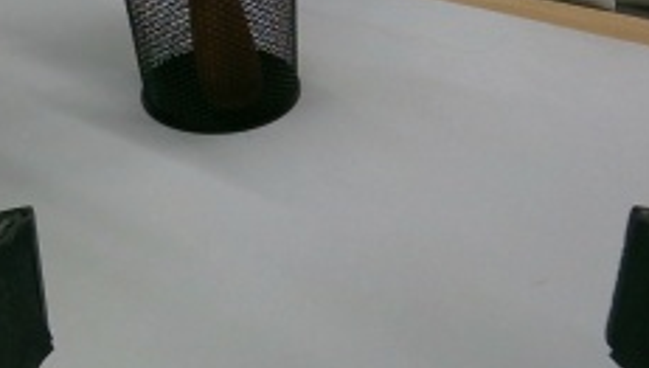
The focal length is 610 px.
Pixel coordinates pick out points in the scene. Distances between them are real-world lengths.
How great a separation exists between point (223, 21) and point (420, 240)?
0.124 metres

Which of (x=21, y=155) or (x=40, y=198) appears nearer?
(x=40, y=198)

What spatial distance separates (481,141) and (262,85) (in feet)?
0.344

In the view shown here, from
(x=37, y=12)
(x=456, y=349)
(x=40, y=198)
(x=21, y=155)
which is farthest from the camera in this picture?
(x=37, y=12)

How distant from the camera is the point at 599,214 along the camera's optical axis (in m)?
0.250

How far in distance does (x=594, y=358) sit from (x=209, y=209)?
14.7 cm

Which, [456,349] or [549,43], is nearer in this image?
[456,349]

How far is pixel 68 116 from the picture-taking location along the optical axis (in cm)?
30.0

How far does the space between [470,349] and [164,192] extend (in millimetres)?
136

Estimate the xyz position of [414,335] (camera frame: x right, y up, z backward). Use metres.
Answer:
(0.028, -0.049, -0.200)

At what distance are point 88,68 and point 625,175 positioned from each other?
279 mm

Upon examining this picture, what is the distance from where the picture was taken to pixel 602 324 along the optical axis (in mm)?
206

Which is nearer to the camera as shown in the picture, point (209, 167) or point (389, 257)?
point (389, 257)

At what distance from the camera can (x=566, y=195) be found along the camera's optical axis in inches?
10.22

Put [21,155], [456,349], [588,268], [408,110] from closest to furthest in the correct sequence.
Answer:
[456,349] → [588,268] → [21,155] → [408,110]

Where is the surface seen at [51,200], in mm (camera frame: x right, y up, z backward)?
(-114, -7, -247)

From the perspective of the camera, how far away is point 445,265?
0.225m

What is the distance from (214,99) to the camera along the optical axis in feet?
0.922

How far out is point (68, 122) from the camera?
0.295 metres

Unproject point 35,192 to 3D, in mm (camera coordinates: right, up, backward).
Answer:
(-124, -4, -251)

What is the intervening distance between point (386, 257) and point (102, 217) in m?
0.114

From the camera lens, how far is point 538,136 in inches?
11.59

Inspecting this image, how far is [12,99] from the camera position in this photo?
1.024 ft
